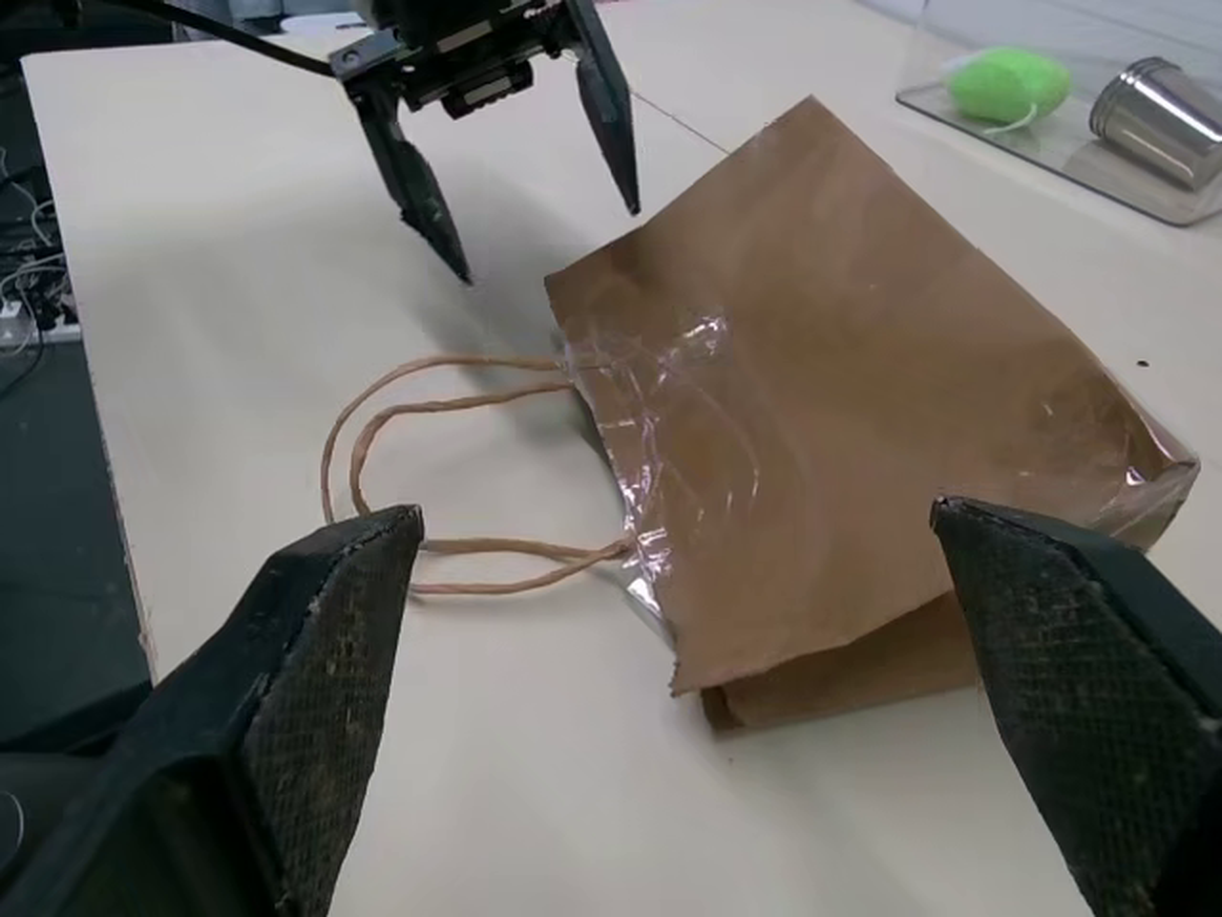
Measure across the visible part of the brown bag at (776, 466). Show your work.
Physical size ≈ 13.2 cm
Opposite edges: (642, 570), (1015, 284)
Size in pixels = √((1015 − 642)² + (570 − 284)²) = 470 px
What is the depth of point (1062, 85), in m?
0.514
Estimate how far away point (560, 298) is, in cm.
29.7
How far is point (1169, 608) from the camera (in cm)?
6.6
